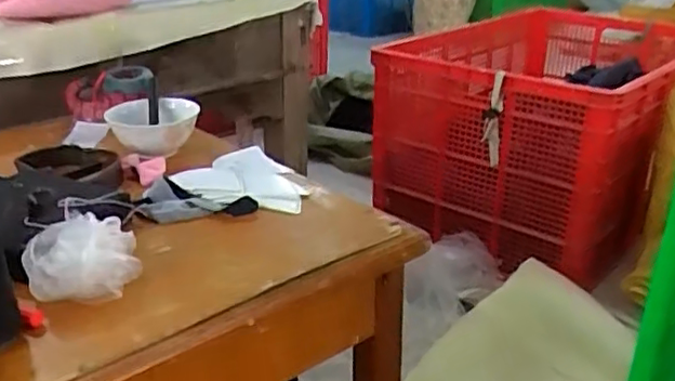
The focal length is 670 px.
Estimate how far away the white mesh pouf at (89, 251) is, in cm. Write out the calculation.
Endpoints: (21, 261), (141, 261)
Physical size ≈ 10.6 cm
Size in pixels = 141 - 21 = 120 px
Distance = focal length · physical size / size in pixels = 670 · 10.6 / 120 = 59.2 cm
